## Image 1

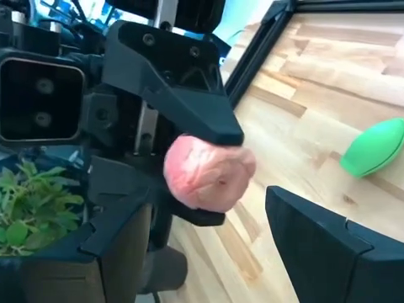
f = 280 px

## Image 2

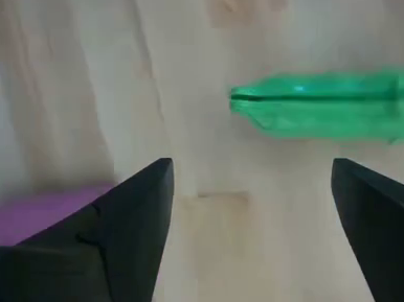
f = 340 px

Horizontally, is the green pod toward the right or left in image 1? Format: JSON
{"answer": "right"}
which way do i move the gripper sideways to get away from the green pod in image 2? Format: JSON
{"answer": "left"}
